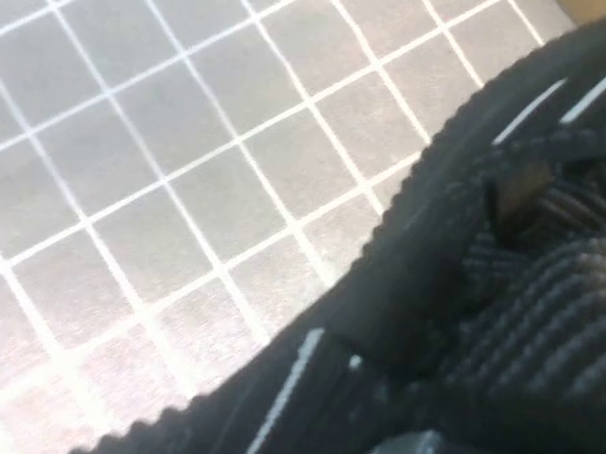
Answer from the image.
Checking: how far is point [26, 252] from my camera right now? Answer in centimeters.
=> I'd estimate 35.8 cm.
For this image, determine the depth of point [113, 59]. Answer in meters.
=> The camera is 0.384 m from point [113, 59].
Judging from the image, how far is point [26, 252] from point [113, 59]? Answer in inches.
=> It's about 3.8 in.
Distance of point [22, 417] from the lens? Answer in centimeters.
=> Approximately 34.1 cm.
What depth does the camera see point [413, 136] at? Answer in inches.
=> That's 15.5 in.
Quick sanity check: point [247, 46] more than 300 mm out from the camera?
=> yes
